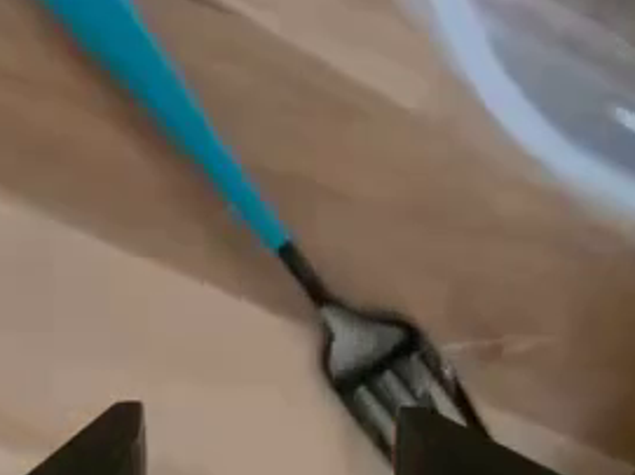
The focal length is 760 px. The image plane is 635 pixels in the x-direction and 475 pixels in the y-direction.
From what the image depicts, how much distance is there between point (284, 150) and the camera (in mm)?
136

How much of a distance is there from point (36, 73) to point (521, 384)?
0.120 metres

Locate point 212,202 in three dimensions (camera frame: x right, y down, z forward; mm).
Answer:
(-19, -6, 137)

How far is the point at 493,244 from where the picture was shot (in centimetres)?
15.3

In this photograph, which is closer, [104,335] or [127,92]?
[127,92]

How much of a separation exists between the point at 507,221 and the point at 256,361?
5.6 cm

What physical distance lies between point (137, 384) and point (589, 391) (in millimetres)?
101

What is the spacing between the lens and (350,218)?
0.474ft

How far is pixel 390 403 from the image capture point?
6.50 inches

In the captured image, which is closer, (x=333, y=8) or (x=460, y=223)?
(x=333, y=8)

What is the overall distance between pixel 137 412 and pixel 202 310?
0.167ft

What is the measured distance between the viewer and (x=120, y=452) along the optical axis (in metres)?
0.082

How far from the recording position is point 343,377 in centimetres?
16.0

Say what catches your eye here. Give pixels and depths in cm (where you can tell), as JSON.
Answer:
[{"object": "tines", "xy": [401, 396]}, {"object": "teal-handled fork", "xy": [155, 83], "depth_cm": 12.4}]

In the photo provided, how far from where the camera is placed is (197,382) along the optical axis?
15.6 centimetres

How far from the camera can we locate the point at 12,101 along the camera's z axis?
0.122 meters

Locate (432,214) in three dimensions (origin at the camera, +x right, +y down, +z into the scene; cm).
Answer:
(2.1, -0.4, 14.7)

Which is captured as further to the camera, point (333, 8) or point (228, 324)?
point (228, 324)
